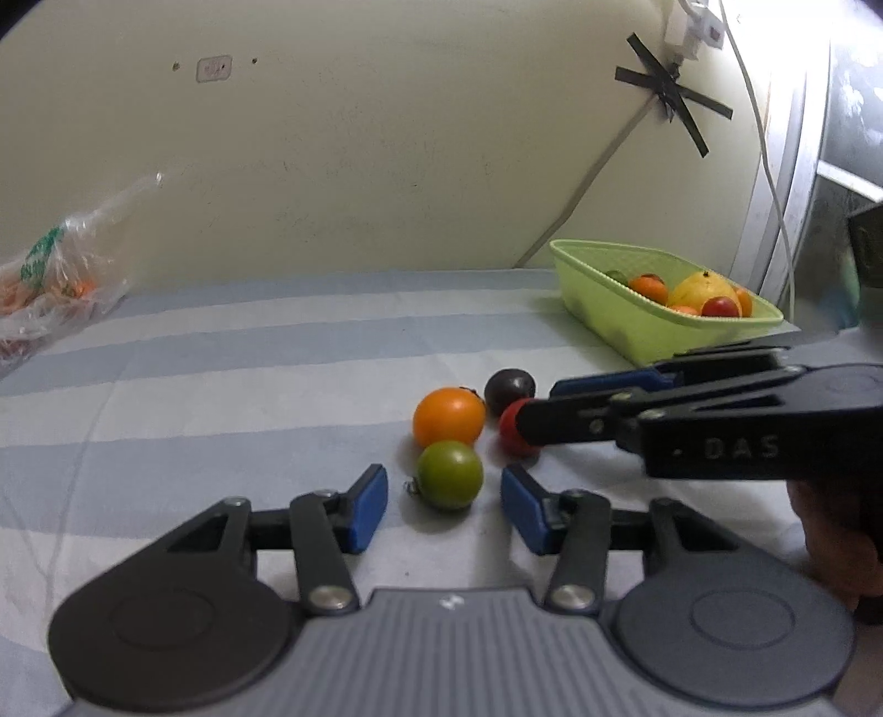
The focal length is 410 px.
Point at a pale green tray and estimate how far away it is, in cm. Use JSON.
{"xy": [642, 330], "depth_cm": 24.6}
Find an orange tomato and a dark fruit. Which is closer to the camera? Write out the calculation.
Orange tomato: pixel (448, 414), depth ≈ 17.3 cm
Dark fruit: pixel (510, 384), depth ≈ 20.1 cm
Compare the depths: 17.3 < 20.1
Closer: orange tomato
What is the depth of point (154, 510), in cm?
13.5
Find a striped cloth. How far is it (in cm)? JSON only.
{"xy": [268, 391], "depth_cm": 21.2}
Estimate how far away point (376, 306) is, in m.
0.319
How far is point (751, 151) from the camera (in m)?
0.445
